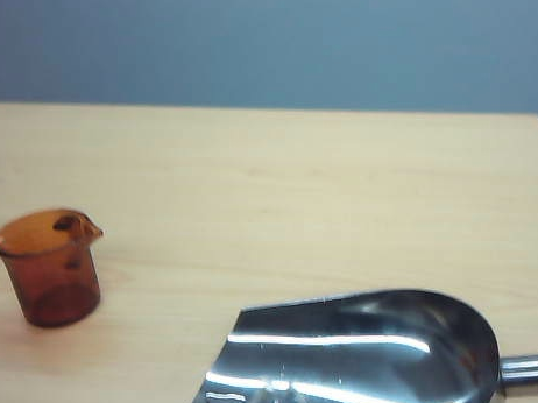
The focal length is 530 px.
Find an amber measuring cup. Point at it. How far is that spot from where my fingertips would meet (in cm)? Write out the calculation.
Where the fingertips would meet: at (279, 399), depth: about 9.6 cm
Amber measuring cup: at (34, 261), depth: about 33.2 cm
Ahead = object depth - fingertip depth = 33.2 - 9.6 = 23.6 cm
Right of the fingertips: about -17.5 cm
Down from the fingertips: about 0.6 cm
Straight-line distance = sqrt(ahead^2 + right^2 + down^2) = sqrt(23.6^2 + (-17.5)^2 + 0.6^2) = 29.4 cm
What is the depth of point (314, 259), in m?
0.43
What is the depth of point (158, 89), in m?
1.89
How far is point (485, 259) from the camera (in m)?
0.43
